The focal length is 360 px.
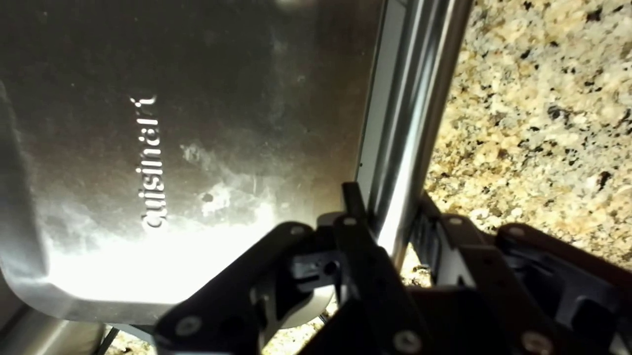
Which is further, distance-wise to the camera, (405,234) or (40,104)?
(40,104)

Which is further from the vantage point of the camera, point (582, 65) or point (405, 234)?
point (582, 65)

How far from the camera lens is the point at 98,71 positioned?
188 mm

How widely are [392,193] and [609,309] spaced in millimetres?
69

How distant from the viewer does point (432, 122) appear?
12.4cm

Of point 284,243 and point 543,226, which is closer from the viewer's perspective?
point 284,243

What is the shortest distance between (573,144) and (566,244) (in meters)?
0.29

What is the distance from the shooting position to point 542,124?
0.34 meters

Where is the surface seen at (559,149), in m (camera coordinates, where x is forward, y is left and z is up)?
(0.352, -0.235, 0.028)

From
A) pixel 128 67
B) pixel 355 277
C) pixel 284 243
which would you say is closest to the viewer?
pixel 355 277

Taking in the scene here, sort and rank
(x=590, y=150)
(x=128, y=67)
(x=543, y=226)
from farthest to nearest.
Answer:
1. (x=543, y=226)
2. (x=590, y=150)
3. (x=128, y=67)

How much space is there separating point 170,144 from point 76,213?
0.08 m

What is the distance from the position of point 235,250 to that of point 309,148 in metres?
0.08

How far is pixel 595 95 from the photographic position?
1.078ft

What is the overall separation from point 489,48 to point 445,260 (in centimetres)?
26.0

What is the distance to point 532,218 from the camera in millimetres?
386

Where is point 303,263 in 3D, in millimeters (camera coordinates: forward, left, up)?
(116, 5, -27)

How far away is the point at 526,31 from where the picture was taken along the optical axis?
1.000ft

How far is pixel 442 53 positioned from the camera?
0.373ft

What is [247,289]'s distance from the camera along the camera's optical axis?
9.2 cm

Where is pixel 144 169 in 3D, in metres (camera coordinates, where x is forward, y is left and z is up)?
(0.210, 0.101, 0.005)

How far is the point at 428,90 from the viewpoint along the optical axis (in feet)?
0.39

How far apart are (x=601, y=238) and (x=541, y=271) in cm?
37.5
